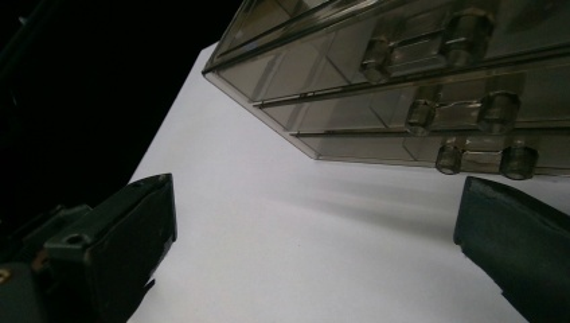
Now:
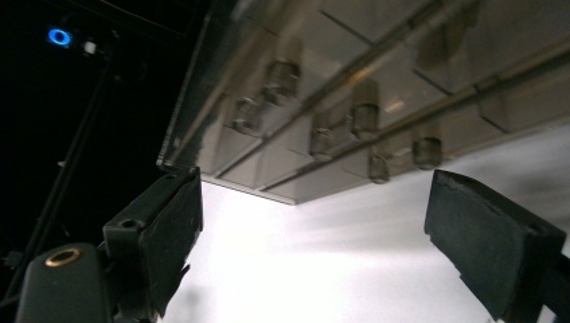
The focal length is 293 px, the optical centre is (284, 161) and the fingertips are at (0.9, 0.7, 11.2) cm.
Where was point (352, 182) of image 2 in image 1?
[401, 160]
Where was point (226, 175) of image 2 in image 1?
[269, 108]
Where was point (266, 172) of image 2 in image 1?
[308, 120]
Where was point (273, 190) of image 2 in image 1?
[306, 139]
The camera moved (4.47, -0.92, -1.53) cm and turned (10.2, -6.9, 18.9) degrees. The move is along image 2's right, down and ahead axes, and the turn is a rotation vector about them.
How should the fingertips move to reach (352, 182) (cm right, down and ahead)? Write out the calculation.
Same point in image 1: (401, 160)
Lens distortion: small
With the camera's turn undone = (401, 160) rotated by (-10.2, 6.9, -18.9) degrees = (446, 167)
Disparity in x = 446 - 352 = 94 px
Pixels from centre = 446 - 284 = 162 px
Depth = (focal length × move right - pixels from centre × move ahead) / disparity = (293 × 4.47 - 162 × (-1.53)) / 94 = (1309.71 - (-247.86)) / 94 = 1557.57 / 94 = 16.6 cm
Right of the camera = (x - centre x) × depth / focal length = (352 - 284) × 16.6 / 293 = 3.9 cm
Down from the camera = (y - centre y) × depth / focal length = (182 - 161) × 16.6 / 293 = 1.2 cm
Offset = (right, down, depth) - fingertips = (3.9, 1.2, 16.6) - (0.9, 0.7, 11.2) = (3.0, 0.5, 5.4) cm
Would the fingertips close on that exact spot? no
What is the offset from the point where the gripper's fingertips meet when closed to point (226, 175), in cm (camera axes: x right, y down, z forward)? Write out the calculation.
Same point in image 1: (269, 108)
Lens distortion: small
With the camera's turn undone = (269, 108) rotated by (-10.2, 6.9, -18.9) degrees = (296, 162)
Disparity in x = 296 - 226 = 70 px
Pixels from centre = 296 - 284 = 12 px
Depth = (focal length × move right - pixels from centre × move ahead) / disparity = (293 × 4.47 - 12 × (-1.53)) / 70 = (1309.71 - (-18.36)) / 70 = 1328.07 / 70 = 19.0 cm
Right of the camera = (x - centre x) × depth / focal length = (226 - 284) × 19.0 / 293 = -3.8 cm
Down from the camera = (y - centre y) × depth / focal length = (175 - 161) × 19.0 / 293 = 0.9 cm
Offset = (right, down, depth) - fingertips = (-3.8, 0.9, 19.0) - (0.9, 0.7, 11.2) = (-4.7, 0.2, 7.8) cm
Would the fingertips close on that exact spot? no
